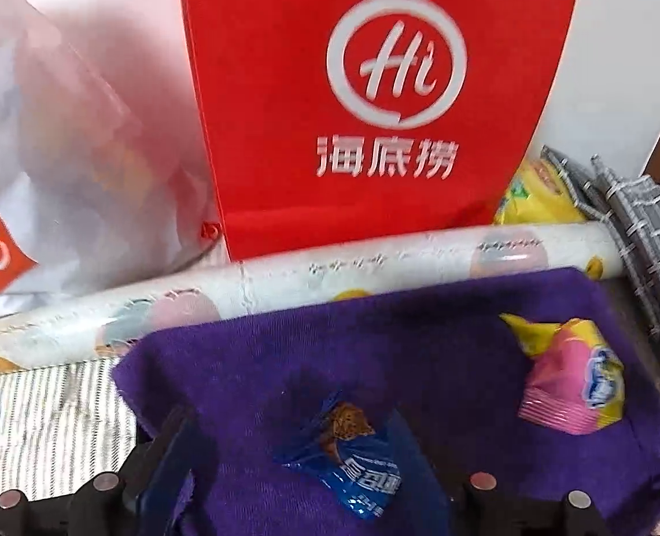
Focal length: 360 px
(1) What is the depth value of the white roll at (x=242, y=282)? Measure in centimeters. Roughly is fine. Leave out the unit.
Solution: 20
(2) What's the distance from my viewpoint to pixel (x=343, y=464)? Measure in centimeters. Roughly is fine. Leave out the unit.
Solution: 15
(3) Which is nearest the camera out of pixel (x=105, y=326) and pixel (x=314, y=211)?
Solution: pixel (x=105, y=326)
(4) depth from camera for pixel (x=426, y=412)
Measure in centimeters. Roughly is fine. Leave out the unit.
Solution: 19
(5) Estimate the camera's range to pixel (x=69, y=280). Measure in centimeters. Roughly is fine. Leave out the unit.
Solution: 18
